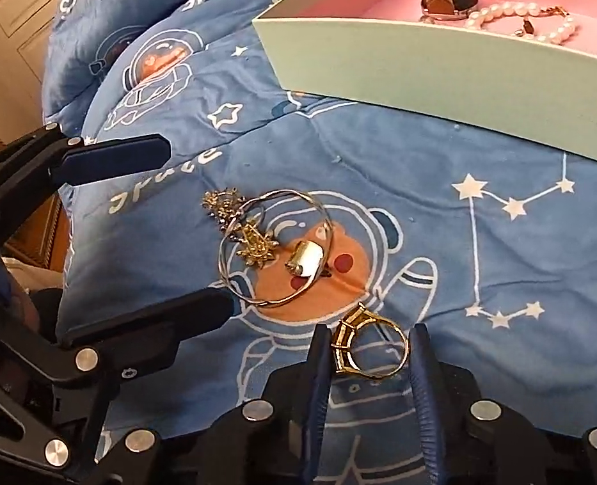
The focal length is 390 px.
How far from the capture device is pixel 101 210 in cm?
21.4

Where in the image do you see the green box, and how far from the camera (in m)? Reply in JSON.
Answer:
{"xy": [465, 90], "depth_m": 0.144}

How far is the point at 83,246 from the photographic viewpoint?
0.20 meters

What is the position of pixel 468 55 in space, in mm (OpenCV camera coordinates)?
(63, -73, 129)

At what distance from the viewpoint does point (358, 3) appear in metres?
0.24

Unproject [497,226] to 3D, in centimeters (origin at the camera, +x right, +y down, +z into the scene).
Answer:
(7.2, -0.6, 13.0)

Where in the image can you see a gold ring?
(369, 346)

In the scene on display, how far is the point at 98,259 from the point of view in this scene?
0.624 ft

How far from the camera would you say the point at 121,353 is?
0.338 feet

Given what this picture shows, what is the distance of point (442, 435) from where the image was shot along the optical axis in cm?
7.2

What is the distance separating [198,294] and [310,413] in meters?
0.05

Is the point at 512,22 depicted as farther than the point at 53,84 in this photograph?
No

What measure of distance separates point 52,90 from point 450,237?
1.316 feet

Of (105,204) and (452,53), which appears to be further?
(105,204)

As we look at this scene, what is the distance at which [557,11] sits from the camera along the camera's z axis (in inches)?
7.30

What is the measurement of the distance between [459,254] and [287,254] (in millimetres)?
66

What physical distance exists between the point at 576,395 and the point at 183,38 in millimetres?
346

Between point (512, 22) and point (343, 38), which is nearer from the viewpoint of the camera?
point (343, 38)

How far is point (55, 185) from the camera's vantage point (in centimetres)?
15.7
